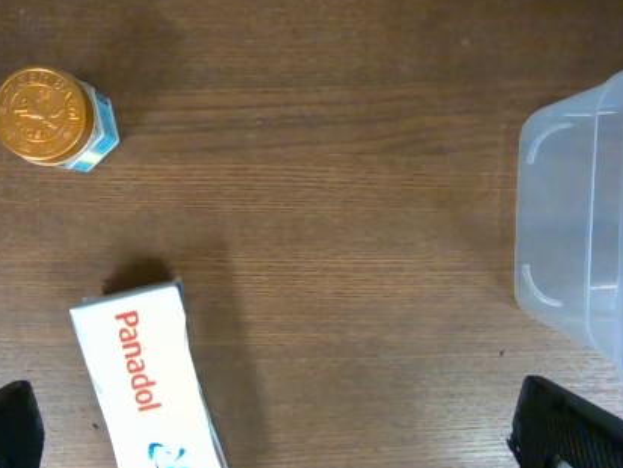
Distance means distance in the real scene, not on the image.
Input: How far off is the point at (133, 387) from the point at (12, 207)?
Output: 4.4 in
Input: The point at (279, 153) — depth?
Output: 10.1 in
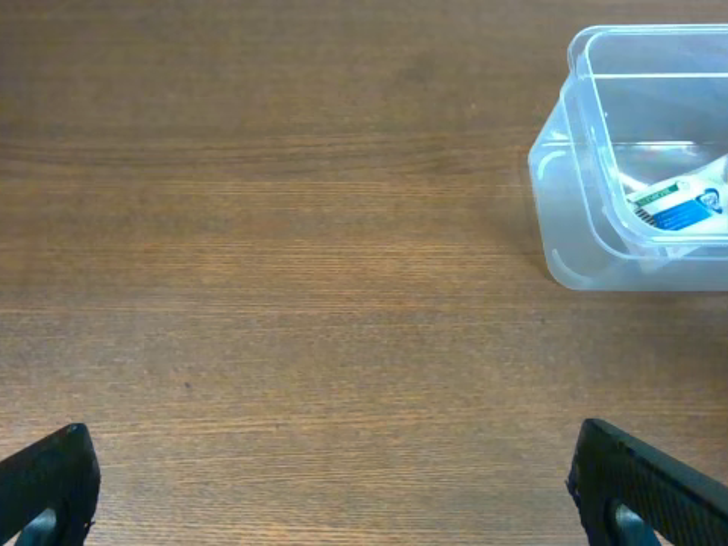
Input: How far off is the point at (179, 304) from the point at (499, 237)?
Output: 8.5 in
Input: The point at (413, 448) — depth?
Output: 11.3 in
